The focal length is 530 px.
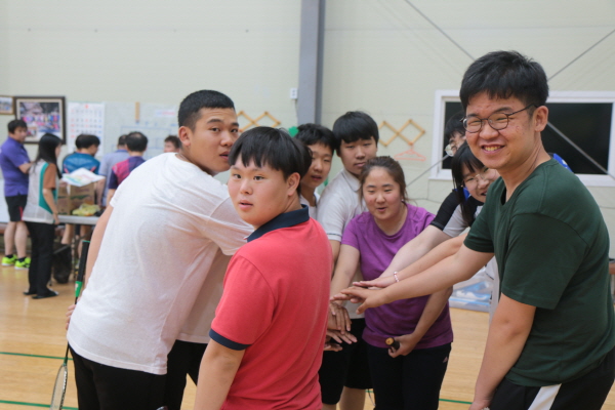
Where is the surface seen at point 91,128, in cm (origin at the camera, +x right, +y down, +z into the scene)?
(-302, -107, 742)

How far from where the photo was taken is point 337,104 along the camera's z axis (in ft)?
22.3

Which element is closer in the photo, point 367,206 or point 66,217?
point 367,206

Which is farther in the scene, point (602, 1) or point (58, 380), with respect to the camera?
point (602, 1)

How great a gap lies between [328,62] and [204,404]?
20.1 ft

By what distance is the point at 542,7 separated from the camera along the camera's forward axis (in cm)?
620

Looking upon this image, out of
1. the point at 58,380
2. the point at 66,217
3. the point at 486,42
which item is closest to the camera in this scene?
the point at 58,380

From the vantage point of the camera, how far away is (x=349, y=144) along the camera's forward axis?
2.32m

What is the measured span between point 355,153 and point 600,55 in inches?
202

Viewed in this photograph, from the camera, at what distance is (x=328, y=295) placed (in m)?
1.30

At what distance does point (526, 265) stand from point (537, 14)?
605 cm

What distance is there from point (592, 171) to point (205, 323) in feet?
19.2

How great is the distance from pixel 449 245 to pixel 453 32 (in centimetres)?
525

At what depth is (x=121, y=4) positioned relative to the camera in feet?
23.9

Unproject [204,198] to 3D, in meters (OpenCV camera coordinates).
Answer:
(-0.28, -0.02, 1.44)

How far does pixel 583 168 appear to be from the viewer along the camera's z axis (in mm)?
6184

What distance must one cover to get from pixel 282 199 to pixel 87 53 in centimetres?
717

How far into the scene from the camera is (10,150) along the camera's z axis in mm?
5809

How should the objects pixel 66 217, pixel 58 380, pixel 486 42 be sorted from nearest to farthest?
pixel 58 380, pixel 66 217, pixel 486 42

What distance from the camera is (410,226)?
208cm

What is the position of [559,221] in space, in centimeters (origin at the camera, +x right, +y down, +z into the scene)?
(50, 3, 106)

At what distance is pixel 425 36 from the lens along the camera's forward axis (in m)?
6.50
